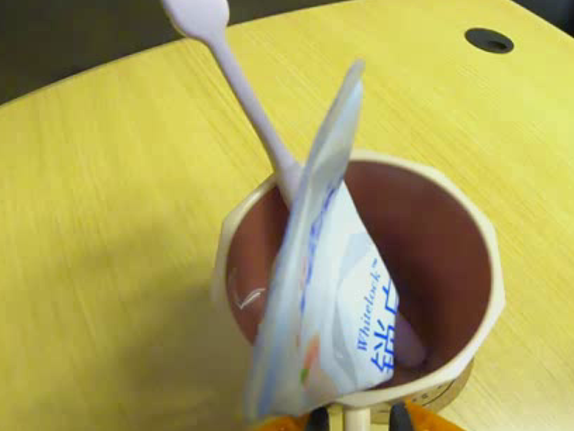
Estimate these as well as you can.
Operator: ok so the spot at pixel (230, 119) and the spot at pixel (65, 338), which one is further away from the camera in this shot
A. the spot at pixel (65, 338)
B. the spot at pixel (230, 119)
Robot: B. the spot at pixel (230, 119)
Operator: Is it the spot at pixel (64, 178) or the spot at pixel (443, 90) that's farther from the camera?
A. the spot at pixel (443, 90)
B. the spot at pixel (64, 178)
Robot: A. the spot at pixel (443, 90)
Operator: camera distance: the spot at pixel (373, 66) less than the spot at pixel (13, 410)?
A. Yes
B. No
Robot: B. No
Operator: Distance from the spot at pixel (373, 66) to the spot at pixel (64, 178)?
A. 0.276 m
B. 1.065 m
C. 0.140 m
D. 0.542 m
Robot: A. 0.276 m
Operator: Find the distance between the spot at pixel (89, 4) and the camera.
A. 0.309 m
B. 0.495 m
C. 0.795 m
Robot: A. 0.309 m
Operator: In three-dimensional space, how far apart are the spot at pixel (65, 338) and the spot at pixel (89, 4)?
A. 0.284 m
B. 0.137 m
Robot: A. 0.284 m
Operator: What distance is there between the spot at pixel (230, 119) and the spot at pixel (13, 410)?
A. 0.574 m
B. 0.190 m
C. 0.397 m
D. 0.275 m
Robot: D. 0.275 m
